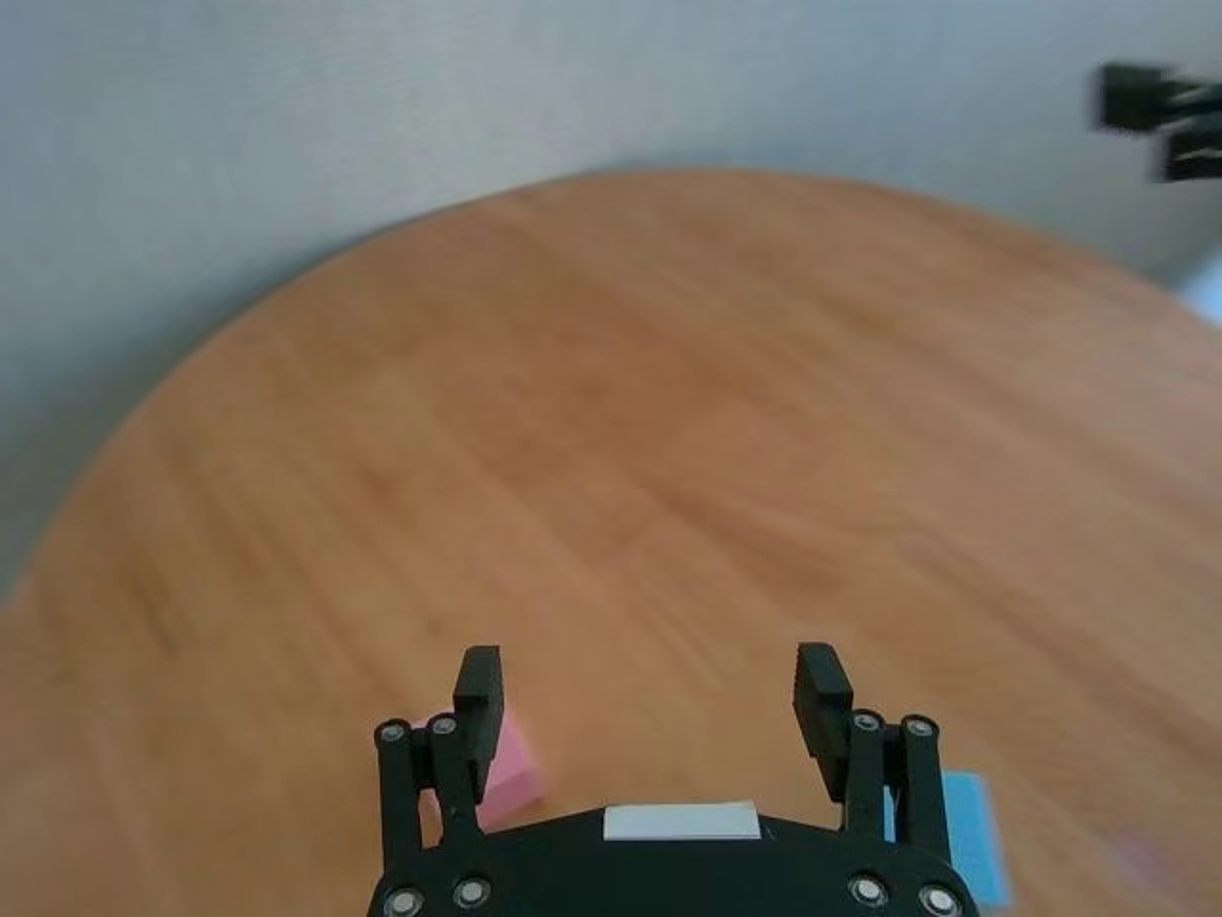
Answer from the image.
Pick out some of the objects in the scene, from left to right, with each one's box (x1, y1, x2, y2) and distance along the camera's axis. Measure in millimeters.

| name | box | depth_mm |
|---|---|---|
| pink block | [477, 709, 542, 829] | 229 |
| blue block | [884, 772, 1012, 907] | 184 |

